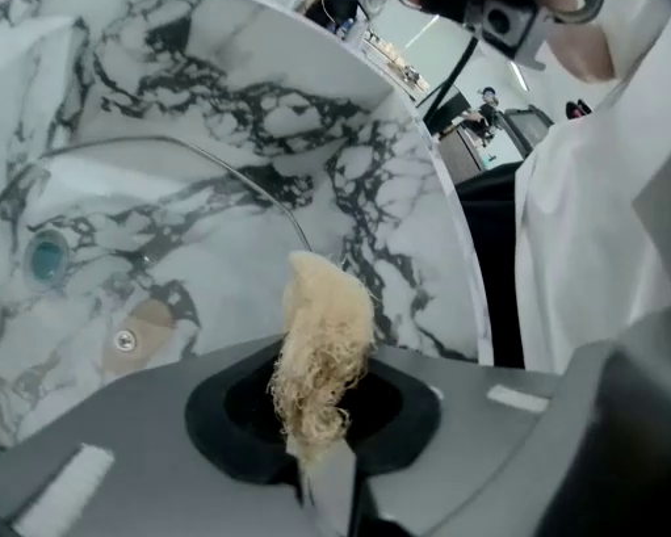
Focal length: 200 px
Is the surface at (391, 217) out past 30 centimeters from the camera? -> Nope.
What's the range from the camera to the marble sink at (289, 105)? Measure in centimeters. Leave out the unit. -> 16.2
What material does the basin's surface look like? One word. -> Marble
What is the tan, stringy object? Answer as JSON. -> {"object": "scrubber"}
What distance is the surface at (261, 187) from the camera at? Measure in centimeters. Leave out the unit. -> 21.7
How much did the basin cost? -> I can't tell the basin's price from a photo.
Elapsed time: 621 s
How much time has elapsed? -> 621 seconds have elapsed.
